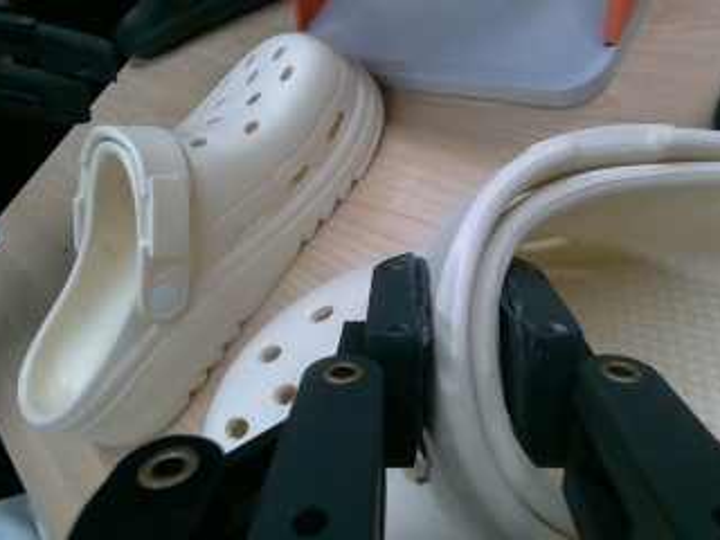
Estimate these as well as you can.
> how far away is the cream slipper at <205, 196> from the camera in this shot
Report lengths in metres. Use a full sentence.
From the viewpoint of this photo, the cream slipper at <205, 196> is 0.233 metres away.
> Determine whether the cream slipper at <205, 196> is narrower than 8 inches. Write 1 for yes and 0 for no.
1
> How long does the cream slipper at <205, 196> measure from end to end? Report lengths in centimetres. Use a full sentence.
In the real world, the longest dimension of the cream slipper at <205, 196> is about 24.3 centimetres.
